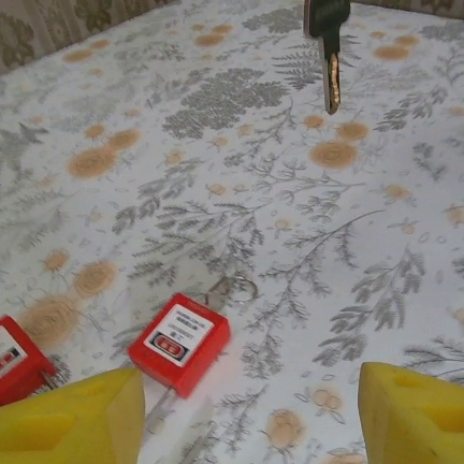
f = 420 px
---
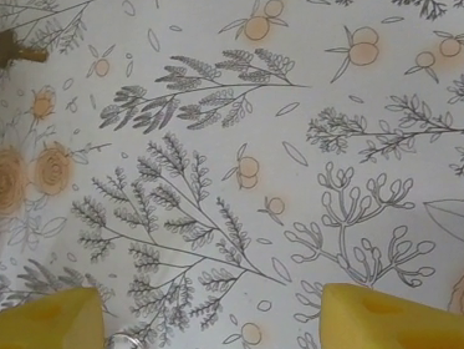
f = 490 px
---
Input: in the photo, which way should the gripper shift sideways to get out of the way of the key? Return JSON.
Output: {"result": "right"}
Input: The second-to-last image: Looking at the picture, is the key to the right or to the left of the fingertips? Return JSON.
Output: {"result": "right"}
